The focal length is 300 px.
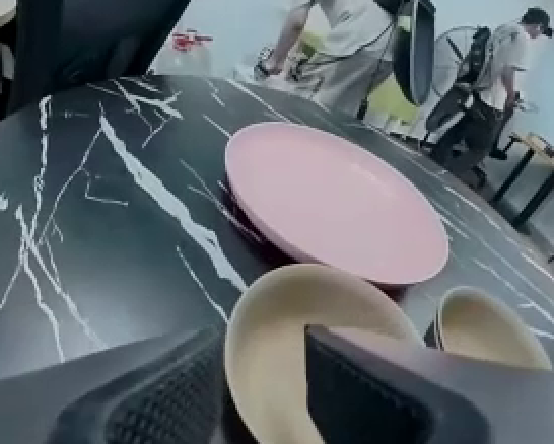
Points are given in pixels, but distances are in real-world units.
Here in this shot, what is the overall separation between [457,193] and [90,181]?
1.886 ft

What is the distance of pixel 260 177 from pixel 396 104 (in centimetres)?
208.0

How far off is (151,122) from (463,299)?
14.30 inches

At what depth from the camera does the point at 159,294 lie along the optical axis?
18.6 centimetres

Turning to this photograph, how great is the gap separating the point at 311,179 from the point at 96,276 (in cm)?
24.7

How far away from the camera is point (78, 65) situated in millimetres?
378

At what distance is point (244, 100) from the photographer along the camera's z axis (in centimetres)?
49.1

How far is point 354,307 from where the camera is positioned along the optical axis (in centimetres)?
18.7

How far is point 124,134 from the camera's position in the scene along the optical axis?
0.297m

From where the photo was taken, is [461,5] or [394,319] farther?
[461,5]

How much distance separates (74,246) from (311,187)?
23.9 cm

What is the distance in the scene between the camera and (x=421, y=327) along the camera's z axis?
0.246 metres

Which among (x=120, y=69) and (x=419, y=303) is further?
(x=120, y=69)

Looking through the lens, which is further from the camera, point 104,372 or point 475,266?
point 475,266

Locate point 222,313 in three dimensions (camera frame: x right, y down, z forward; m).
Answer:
(-0.035, 0.060, 0.195)

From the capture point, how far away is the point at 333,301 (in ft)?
0.616

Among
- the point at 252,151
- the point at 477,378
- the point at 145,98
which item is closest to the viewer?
the point at 477,378

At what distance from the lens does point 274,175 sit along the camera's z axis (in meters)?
0.324

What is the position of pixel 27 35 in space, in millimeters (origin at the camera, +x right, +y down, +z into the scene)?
(-289, -209, 249)

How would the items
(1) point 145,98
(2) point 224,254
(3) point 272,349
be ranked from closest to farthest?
(3) point 272,349 → (2) point 224,254 → (1) point 145,98

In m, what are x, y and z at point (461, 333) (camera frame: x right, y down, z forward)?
(0.150, 0.093, 0.228)

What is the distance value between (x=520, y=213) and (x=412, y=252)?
338.5cm

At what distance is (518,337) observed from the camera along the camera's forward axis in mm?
210
